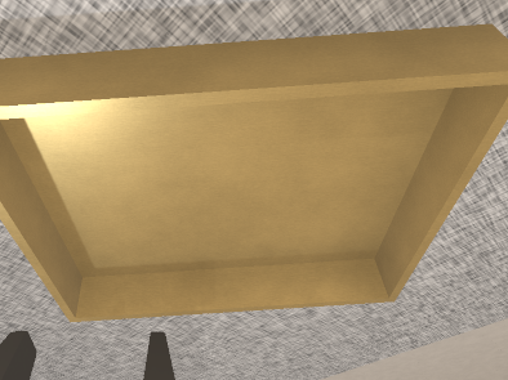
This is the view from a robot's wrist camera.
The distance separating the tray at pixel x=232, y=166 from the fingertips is 149 millimeters.
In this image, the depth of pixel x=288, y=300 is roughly 301 millimeters.
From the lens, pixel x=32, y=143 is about 221 millimeters away.
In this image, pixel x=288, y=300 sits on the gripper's right.
